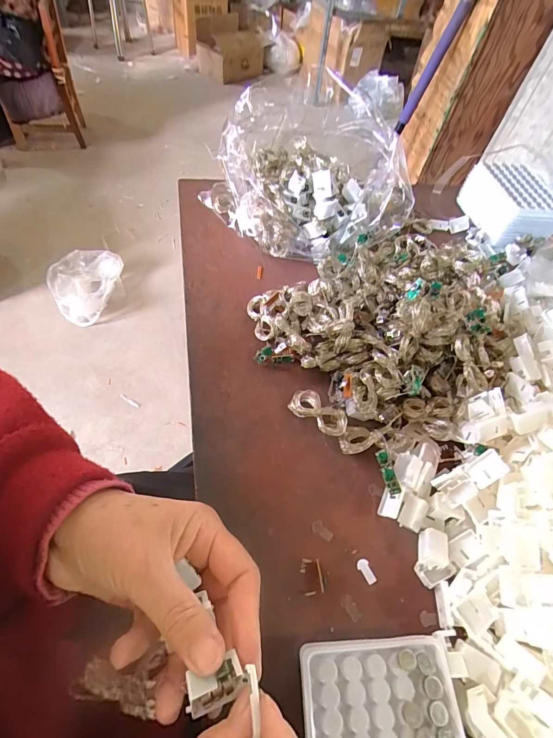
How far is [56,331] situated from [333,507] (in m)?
1.26

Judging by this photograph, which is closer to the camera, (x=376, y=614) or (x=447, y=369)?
(x=376, y=614)

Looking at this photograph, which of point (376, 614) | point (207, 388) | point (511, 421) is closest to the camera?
point (376, 614)

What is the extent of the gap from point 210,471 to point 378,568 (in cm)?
15.3

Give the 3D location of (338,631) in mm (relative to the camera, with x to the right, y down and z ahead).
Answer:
(43, 184, 258)

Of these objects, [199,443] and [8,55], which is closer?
[199,443]

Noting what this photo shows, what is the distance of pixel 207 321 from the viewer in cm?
40.5

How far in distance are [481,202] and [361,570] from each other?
0.62 meters

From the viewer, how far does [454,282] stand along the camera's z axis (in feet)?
1.43

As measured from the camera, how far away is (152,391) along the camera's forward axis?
116.1 cm

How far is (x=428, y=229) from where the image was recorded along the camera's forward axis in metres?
0.55

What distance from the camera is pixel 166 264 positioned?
150.5 cm

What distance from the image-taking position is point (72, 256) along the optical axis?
1305 millimetres

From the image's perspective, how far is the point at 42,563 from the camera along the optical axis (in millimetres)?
190

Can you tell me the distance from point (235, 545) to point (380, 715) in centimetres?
13.7

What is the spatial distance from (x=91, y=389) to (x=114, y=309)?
35.6 cm

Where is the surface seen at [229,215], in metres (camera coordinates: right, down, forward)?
(-0.064, -0.210, 0.503)

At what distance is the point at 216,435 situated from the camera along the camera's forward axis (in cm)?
32.8

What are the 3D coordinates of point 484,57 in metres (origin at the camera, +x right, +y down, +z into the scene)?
(0.517, -0.776, 0.914)

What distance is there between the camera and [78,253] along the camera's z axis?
1.33 m

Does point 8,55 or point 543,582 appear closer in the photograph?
point 543,582

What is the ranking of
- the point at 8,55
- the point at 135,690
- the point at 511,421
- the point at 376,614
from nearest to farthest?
the point at 135,690
the point at 376,614
the point at 511,421
the point at 8,55

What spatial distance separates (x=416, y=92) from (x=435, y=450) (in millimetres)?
1137
